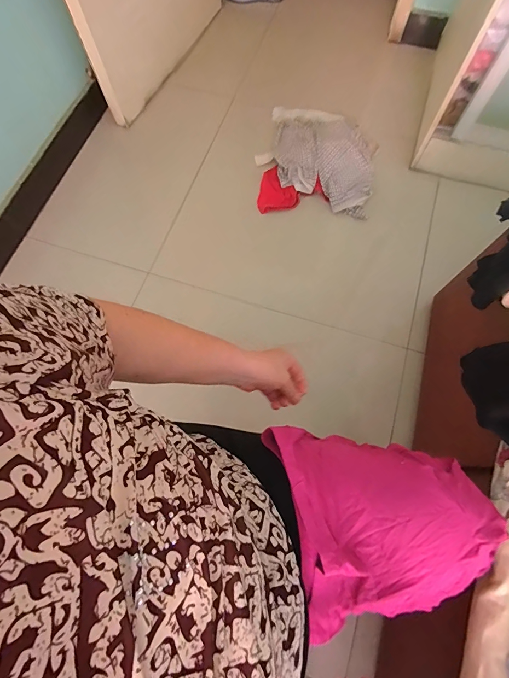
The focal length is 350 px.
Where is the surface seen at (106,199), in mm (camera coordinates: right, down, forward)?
(-481, -454, 1127)

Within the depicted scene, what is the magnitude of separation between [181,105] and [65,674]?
59.17 inches

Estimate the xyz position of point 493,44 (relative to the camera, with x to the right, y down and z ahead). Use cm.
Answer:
(61.2, -75.3, 88.4)

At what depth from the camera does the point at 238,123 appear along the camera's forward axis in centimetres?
125.1

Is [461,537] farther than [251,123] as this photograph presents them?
No

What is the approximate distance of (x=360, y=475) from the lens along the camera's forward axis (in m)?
0.41

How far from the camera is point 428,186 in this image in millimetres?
1231

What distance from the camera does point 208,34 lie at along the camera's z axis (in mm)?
1398

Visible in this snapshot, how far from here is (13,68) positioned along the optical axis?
0.92 metres

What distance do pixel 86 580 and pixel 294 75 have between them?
1.83 m

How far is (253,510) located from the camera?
35.2cm

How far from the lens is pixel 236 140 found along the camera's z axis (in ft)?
3.99

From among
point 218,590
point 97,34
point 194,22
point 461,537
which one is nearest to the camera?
point 218,590

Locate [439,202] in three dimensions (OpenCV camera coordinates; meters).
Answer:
(0.659, -0.486, 1.230)

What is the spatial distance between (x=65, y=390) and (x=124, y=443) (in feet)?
0.16

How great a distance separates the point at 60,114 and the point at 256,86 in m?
0.79

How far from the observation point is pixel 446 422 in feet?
2.69

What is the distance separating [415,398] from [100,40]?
1359 mm

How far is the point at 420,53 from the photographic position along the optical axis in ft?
4.60

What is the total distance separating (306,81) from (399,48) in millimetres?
387

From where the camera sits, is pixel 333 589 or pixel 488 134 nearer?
pixel 333 589

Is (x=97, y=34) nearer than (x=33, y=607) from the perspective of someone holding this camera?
No

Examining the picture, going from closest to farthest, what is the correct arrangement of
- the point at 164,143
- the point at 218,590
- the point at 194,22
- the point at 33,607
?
the point at 33,607
the point at 218,590
the point at 164,143
the point at 194,22
